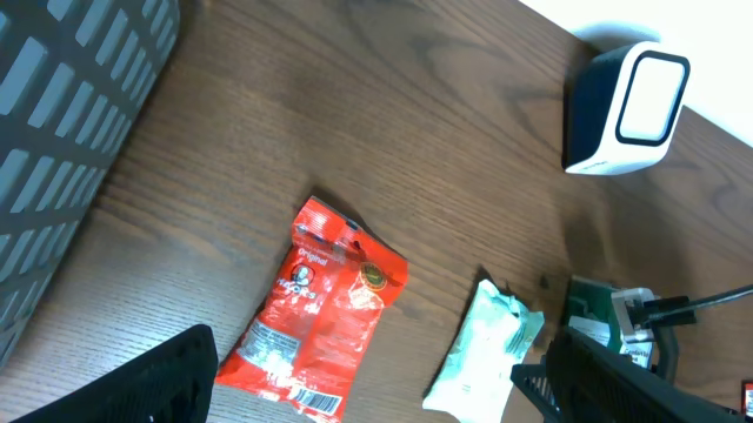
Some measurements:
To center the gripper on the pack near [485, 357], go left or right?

right

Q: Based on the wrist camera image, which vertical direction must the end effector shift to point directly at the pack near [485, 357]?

down

